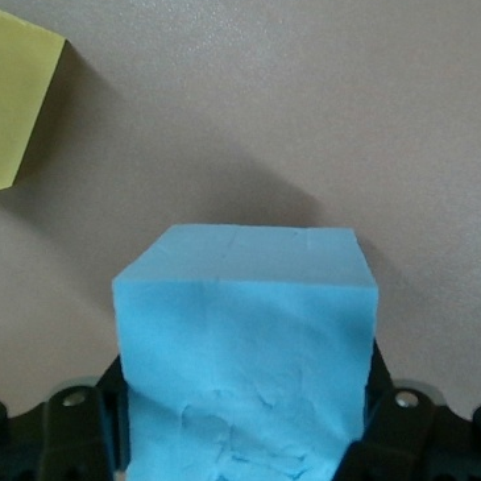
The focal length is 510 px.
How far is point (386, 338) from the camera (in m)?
0.199
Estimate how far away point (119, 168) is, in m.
0.195
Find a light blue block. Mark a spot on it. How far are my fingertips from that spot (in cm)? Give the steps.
Where the fingertips would meet: at (254, 368), depth: about 16.4 cm
Light blue block: at (248, 322), depth: about 11.6 cm
Forward = object depth - fingertip depth = 11.6 - 16.4 = -4.8 cm
Right of the fingertips: about 0.2 cm
Down from the fingertips: about -2.9 cm
Distance = sqrt(forward^2 + right^2 + down^2) = sqrt((-4.8)^2 + 0.2^2 + (-2.9)^2) = 5.6 cm
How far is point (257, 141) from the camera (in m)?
0.192
